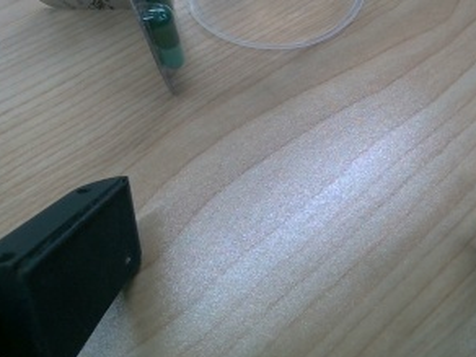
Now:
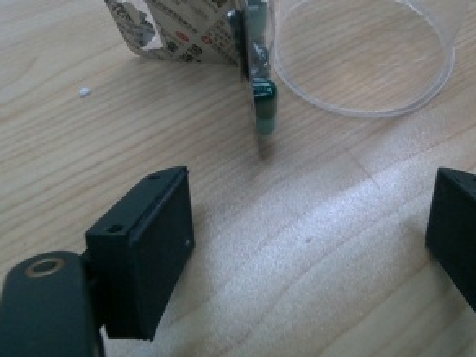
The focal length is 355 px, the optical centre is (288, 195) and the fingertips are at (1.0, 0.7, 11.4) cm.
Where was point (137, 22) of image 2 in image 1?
out of view
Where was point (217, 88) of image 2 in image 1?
[130, 33]
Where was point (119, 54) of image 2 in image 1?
[29, 5]
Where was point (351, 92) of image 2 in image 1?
[265, 27]
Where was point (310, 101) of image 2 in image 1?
[224, 38]
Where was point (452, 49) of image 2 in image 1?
out of view
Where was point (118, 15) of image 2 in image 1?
out of view
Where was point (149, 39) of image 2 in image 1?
out of view
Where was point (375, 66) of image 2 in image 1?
[290, 1]
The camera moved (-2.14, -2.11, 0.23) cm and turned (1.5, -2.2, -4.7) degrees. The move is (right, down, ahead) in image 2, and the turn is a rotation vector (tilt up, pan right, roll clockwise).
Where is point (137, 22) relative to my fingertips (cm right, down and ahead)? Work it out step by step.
Match in image 1: out of view, so can't triangulate
Depth by eye: about 12.1 cm
Right of the camera = (x - centre x) * depth / focal length = (137 - 288) * 12.1 / 355 = -5.1 cm
Down from the camera = (y - centre y) * depth / focal length = (22 - 195) * 12.1 / 355 = -5.9 cm
Offset = (right, down, depth) - fingertips = (-5.1, -5.9, 12.1) - (1.0, 0.7, 11.4) = (-6.1, -6.6, 0.7) cm
Would closing now pinch that exact spot? no
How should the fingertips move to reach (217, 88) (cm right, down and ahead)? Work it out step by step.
Match in image 1: (130, 33)
Lens distortion: small
With the camera's turn undone = (130, 33) rotated by (-1.5, 2.2, 4.7) degrees = (161, 35)
Shift in x = 161 - 217 = -56 px
Pixels from centre = 161 - 288 = -127 px
Depth = (focal length * move right - pixels from centre * move ahead) / shift = (355 * (-2.14) - (-127) * 0.23) / (-56) = (-759.7 - (-29.21)) / (-56) = -730.49 / (-56) = 13.0 cm
Right of the camera = (x - centre x) * depth / focal length = (217 - 288) * 13.0 / 355 = -2.6 cm
Down from the camera = (y - centre y) * depth / focal length = (88 - 195) * 13.0 / 355 = -3.9 cm
Offset = (right, down, depth) - fingertips = (-2.6, -3.9, 13.0) - (1.0, 0.7, 11.4) = (-3.6, -4.6, 1.6) cm
Would closing now pinch that exact spot? no
